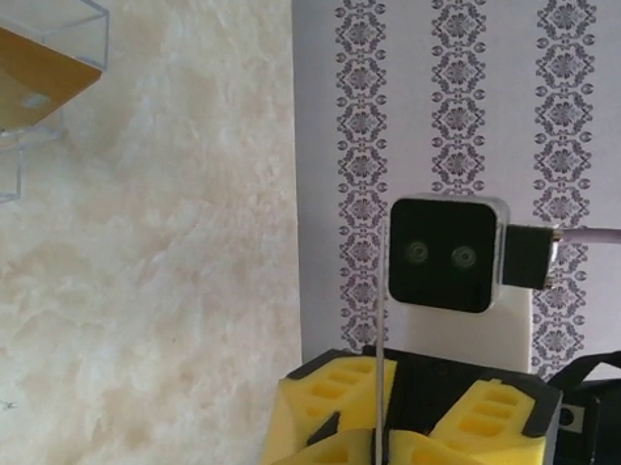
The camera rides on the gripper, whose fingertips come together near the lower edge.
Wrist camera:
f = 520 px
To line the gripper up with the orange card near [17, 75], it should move 124 mm left and 55 mm up.
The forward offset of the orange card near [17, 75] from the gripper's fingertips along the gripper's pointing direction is 116 mm.
